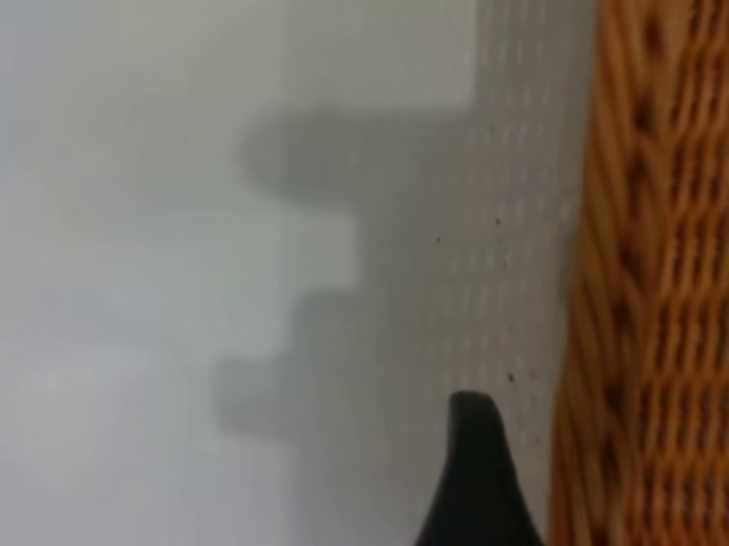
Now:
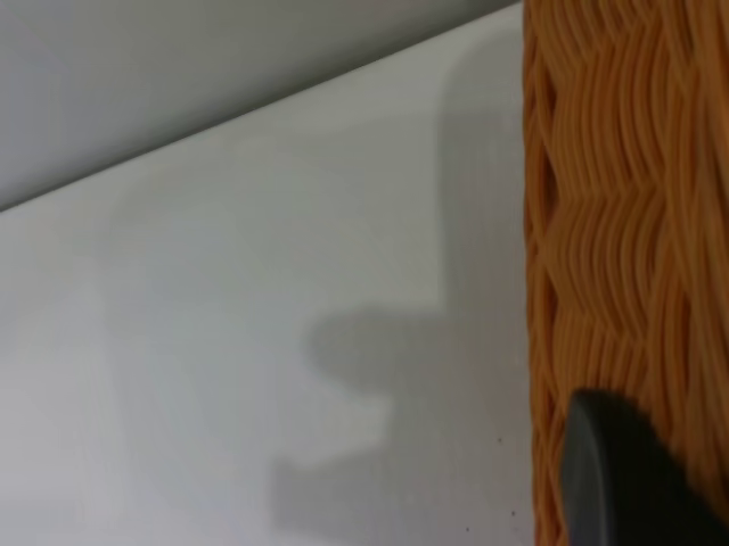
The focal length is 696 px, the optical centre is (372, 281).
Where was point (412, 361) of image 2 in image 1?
[390, 20]
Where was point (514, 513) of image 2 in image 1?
[504, 221]
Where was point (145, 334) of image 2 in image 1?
out of view
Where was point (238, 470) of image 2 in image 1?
[152, 154]
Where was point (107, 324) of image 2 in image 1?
out of view
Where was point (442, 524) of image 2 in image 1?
[414, 232]
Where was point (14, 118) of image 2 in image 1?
out of view
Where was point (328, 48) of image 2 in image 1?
out of view
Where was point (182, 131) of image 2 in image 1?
out of view
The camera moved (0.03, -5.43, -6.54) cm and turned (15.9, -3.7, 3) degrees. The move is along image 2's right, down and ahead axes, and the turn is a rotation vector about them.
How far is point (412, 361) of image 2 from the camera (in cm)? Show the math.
In image 1: (390, 20)
Lens distortion: small
Without the rotation = (390, 20) rotated by (-15.9, 3.7, -3) degrees = (425, 222)
Shift in y = 222 - 361 = -139 px
Pixels from centre = 222 - 281 = -59 px
Depth = (focal length × move down - pixels from centre × move ahead) / shift = (696 × (-5.43) - (-59) × (-6.54)) / (-139) = (-3779.28 - 385.86) / (-139) = -4165.14 / (-139) = 30.0 cm
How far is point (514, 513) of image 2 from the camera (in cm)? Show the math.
In image 1: (504, 221)
Lens distortion: small
Without the rotation = (504, 221) rotated by (-15.9, 3.7, -3) degrees = (555, 408)
Shift in y = 408 - 513 = -105 px
Pixels from centre = 408 - 281 = 127 px
Depth = (focal length × move down - pixels from centre × move ahead) / shift = (696 × (-5.43) - 127 × (-6.54)) / (-105) = (-3779.28 - (-830.58)) / (-105) = -2948.7 / (-105) = 28.1 cm
